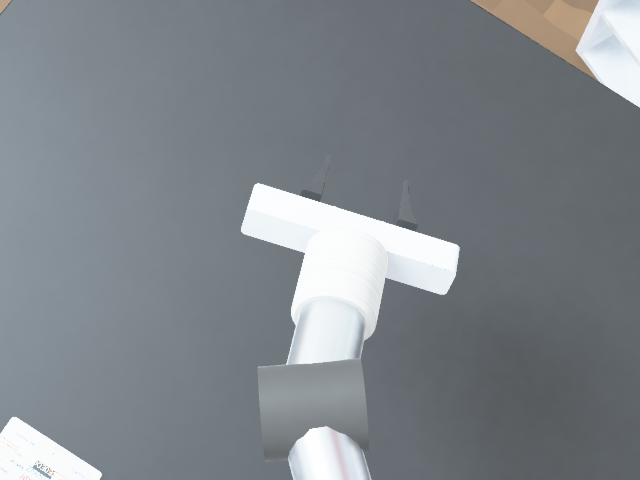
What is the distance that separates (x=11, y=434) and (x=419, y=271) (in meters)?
0.37

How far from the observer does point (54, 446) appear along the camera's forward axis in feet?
3.46

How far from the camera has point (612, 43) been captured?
1.88 m

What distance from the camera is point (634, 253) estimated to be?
1.10m

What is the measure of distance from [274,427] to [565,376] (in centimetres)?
36.8

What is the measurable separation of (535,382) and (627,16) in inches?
32.20

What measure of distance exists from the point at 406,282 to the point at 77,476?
0.33 m

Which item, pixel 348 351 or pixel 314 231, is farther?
pixel 314 231

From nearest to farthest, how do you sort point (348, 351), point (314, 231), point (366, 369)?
point (348, 351)
point (314, 231)
point (366, 369)

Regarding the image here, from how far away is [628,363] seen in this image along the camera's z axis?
107.4 cm

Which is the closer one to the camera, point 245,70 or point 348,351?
point 348,351

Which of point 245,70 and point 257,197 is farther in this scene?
point 245,70

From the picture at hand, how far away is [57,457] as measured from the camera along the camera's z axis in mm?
1052

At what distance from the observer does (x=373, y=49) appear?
45.00 inches

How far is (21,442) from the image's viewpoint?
1055 mm

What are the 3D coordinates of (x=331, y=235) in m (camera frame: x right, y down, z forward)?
(0.007, -0.003, 0.869)

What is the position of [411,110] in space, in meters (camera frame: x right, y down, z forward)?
(0.077, -0.109, 1.129)

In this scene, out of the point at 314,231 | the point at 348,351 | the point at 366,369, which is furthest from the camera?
the point at 366,369

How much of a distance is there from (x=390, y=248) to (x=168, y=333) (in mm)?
264

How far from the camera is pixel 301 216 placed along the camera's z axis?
887 millimetres

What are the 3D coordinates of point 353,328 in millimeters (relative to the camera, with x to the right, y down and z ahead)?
(21, 55, 829)

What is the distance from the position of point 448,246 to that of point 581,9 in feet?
3.59

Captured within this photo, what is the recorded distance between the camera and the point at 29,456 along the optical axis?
3.452ft
